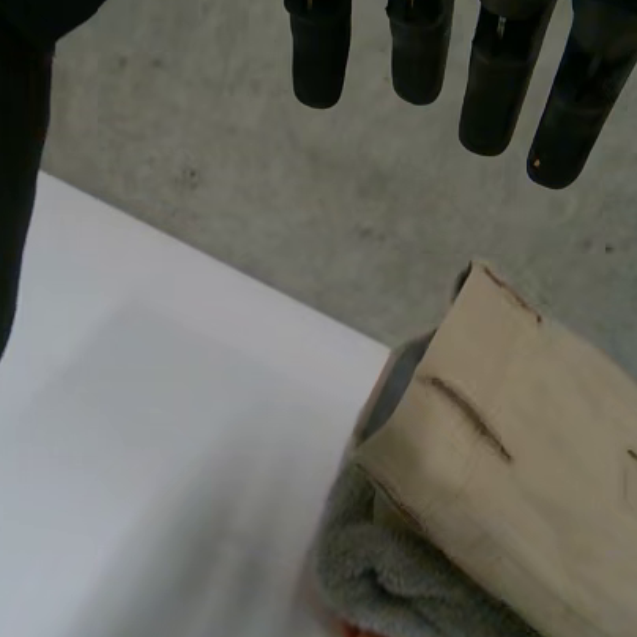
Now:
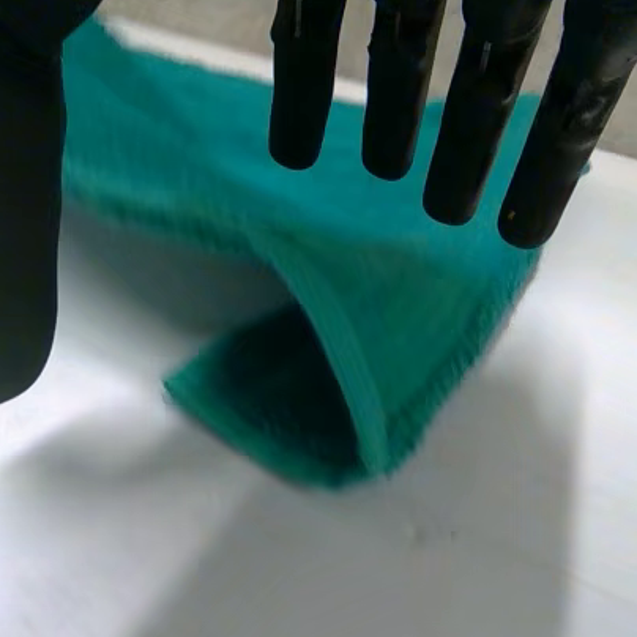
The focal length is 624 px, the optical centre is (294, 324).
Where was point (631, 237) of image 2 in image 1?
[192, 391]
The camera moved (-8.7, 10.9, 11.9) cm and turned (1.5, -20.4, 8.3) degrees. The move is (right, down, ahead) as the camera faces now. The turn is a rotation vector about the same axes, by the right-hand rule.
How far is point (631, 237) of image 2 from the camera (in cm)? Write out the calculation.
Same point in image 1: (192, 391)
Lens distortion: small
Corrected for the turn = (192, 391) rotated by (-1.5, 20.4, -8.3) degrees = (428, 406)
Parallax in x = 428 - 631 = -203 px
Pixels from centre = 428 - 294 = 134 px
Depth = (focal length · move right - pixels from centre · move ahead) / parallax = (624 · (-8.7) - 134 · 11.9) / (-203) = (-5428.8 - 1594.6) / (-203) = -7023.4 / (-203) = 34.6 cm
